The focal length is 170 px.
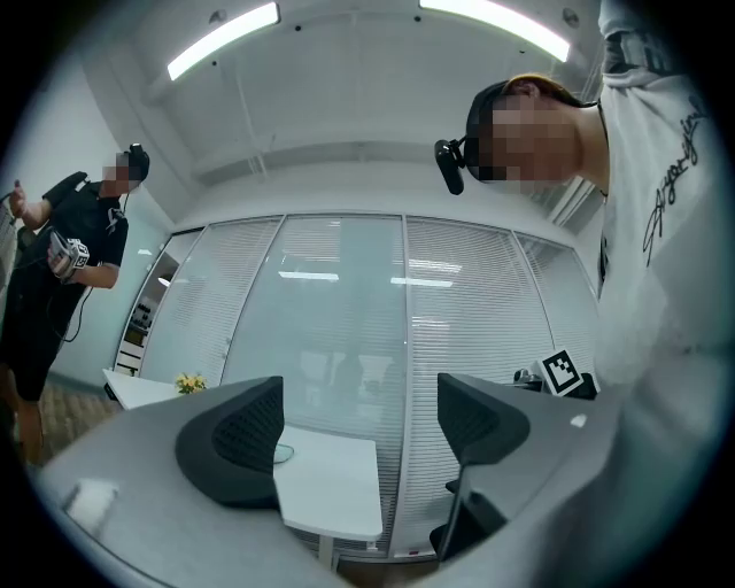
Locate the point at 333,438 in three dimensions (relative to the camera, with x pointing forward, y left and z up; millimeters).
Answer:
(638, 153, -664)

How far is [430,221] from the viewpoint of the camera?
1363 mm

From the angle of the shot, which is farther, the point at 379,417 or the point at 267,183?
the point at 267,183

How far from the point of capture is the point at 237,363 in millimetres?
847

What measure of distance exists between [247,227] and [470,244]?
1993 mm

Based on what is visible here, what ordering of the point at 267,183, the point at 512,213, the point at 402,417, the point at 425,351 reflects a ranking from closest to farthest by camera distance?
1. the point at 402,417
2. the point at 425,351
3. the point at 512,213
4. the point at 267,183

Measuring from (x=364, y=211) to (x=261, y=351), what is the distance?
1288mm

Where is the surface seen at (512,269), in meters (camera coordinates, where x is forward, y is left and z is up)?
(1.121, -1.140, 0.176)

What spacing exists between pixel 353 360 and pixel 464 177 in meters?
2.361

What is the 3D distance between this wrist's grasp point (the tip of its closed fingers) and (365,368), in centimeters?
81.7

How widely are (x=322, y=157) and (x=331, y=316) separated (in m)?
2.137

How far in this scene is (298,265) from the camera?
1167 millimetres

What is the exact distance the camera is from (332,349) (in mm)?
901

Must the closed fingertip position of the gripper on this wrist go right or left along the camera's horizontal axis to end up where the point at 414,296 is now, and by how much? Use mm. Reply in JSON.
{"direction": "right", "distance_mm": 275}

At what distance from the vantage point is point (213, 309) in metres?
1.001

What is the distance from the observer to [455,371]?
0.811m

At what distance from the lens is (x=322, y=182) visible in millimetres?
1686

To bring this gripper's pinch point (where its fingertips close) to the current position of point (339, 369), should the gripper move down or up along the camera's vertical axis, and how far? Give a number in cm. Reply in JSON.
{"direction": "down", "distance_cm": 35.3}

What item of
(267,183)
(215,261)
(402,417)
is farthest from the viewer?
(267,183)

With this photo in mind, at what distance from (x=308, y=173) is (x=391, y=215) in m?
1.289

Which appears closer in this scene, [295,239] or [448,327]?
[448,327]

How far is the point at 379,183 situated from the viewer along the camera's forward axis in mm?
1634

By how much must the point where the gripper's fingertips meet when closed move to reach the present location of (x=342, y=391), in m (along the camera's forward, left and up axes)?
(0.693, 0.133, -0.452)

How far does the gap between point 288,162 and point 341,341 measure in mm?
2457

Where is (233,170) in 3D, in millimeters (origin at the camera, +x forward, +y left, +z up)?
(1878, 1993, 1811)

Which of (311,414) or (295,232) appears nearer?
(311,414)

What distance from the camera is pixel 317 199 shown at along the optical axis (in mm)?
1519
